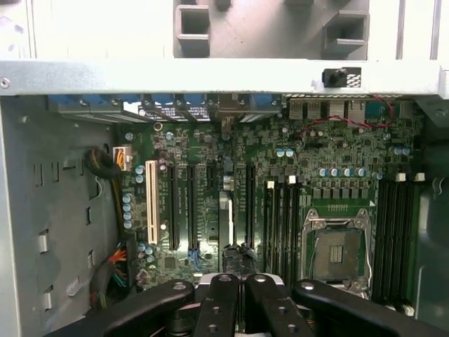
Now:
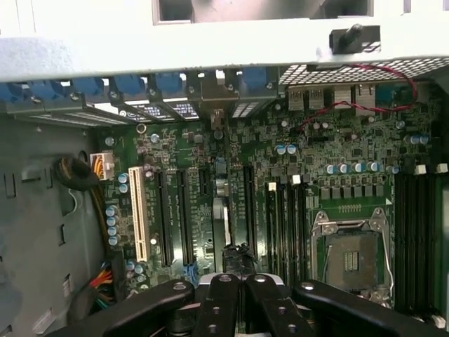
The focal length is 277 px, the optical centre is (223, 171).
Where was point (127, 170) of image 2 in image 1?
[143, 163]
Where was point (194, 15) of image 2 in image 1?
[211, 28]
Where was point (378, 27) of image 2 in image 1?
[360, 68]
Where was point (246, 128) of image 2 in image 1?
[251, 131]
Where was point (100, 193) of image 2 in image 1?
[119, 182]
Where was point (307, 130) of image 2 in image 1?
[304, 137]
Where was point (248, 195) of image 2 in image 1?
[249, 191]
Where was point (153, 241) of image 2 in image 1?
[163, 227]
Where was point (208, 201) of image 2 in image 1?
[213, 194]
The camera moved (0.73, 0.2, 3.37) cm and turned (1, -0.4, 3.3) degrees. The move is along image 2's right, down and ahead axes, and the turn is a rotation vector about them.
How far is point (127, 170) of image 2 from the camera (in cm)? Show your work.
Match in image 1: (143, 163)
Lens distortion: small
With the camera's turn undone = (143, 163) rotated by (-1, 0.4, -3.3) degrees = (145, 172)
Shift in x = 145 - 127 = 18 px
Pixels from centre = 145 - 223 = -78 px
Depth = (focal length * move right - pixels from centre * move ahead) / shift = (277 * 0.73 - (-78) * 3.37) / 18 = (202.21 - (-262.86)) / 18 = 465.07 / 18 = 25.8 cm
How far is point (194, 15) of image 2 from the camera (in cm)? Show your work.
Match in image 1: (211, 28)
Lens distortion: small
With the camera's turn undone = (211, 28) rotated by (-1, 0.4, -3.3) degrees = (205, 35)
Shift in y = 35 - 15 = 20 px
Pixels from centre = 35 - 171 = -136 px
Depth = (focal length * move down - pixels from centre * move ahead) / shift = (277 * 0.2 - (-136) * 3.37) / 20 = (55.4 - (-458.32)) / 20 = 513.72 / 20 = 25.7 cm
